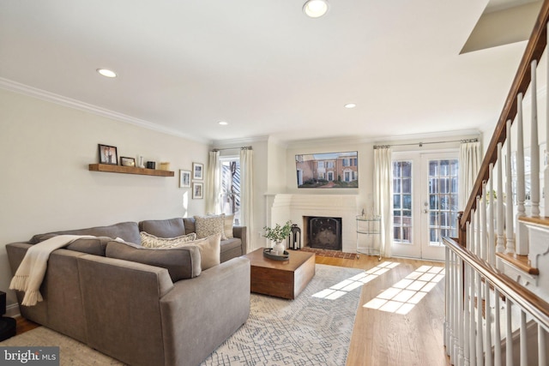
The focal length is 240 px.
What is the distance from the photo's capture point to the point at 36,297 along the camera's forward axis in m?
2.15

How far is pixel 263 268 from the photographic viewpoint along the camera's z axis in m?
2.99

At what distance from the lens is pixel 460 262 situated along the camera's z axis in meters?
1.69

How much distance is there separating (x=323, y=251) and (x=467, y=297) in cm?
382

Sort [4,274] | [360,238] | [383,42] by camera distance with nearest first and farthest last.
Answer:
[383,42] → [4,274] → [360,238]

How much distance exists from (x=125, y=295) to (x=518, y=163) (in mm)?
2472

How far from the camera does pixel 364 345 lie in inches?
83.4

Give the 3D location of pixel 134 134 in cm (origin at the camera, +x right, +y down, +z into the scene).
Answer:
(-219, -76, 382)

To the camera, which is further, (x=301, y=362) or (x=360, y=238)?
(x=360, y=238)

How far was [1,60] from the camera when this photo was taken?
212 cm

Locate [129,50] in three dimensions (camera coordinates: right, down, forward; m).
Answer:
(-1.16, -1.06, 1.95)

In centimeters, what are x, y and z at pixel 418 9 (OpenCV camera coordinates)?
(88, -106, 149)

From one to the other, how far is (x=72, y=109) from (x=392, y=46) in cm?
365

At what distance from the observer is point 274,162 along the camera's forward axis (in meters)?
5.27

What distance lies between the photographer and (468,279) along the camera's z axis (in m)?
1.46

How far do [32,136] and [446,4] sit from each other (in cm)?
395

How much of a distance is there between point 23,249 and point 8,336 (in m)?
0.74

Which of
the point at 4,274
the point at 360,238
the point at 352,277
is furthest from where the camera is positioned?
the point at 360,238

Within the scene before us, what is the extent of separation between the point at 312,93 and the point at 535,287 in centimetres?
236

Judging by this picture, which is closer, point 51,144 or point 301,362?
point 301,362

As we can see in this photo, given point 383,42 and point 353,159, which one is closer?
point 383,42

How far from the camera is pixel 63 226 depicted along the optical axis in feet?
9.65

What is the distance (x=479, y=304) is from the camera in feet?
4.13
